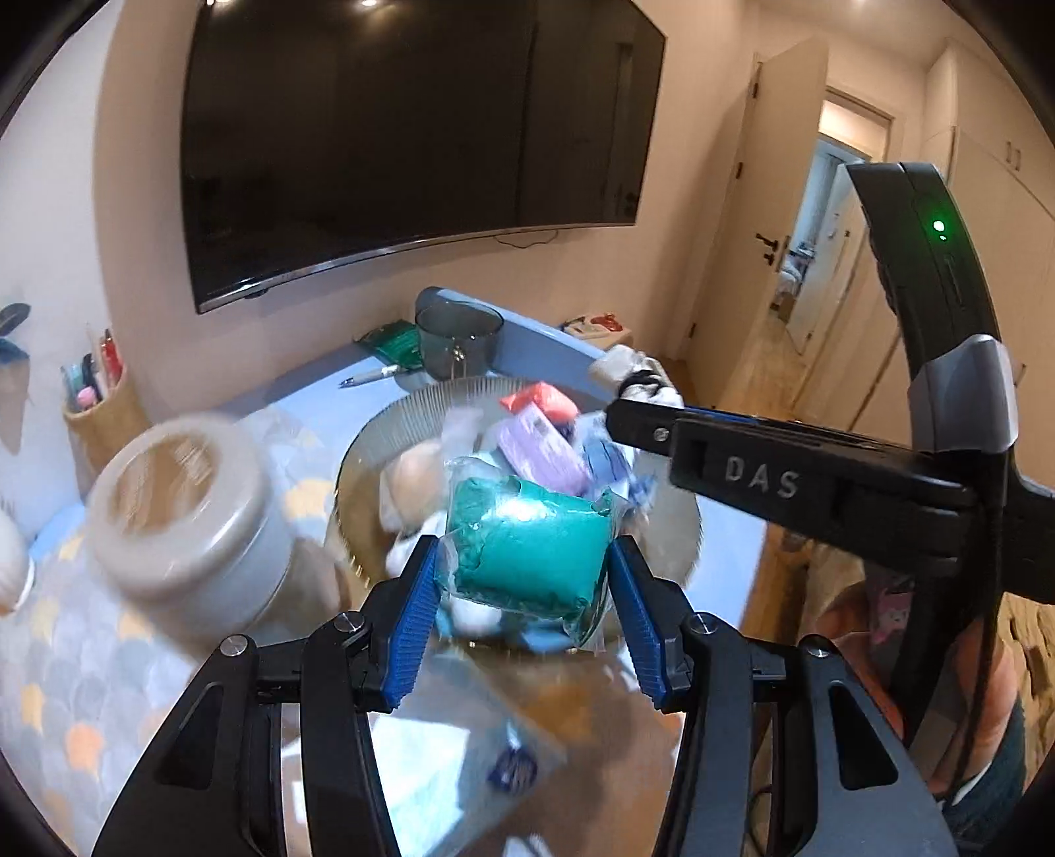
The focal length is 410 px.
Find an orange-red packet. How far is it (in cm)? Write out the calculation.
Location: (539, 399)
Endpoints: (513, 393), (580, 413)
Size in the image = sqrt((580 - 513)^2 + (413 - 393)^2) = 70 px
Real size ≈ 6.0 cm
Distance from the camera = focal length * real size / size in the image = 410 * 6.0 / 70 = 35.1 cm
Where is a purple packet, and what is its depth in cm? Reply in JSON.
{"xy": [541, 449], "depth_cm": 28.7}
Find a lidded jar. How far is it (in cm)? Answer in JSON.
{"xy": [178, 515], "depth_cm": 7.3}
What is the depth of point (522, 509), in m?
0.112
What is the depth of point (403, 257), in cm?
53.8
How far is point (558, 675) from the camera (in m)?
0.238
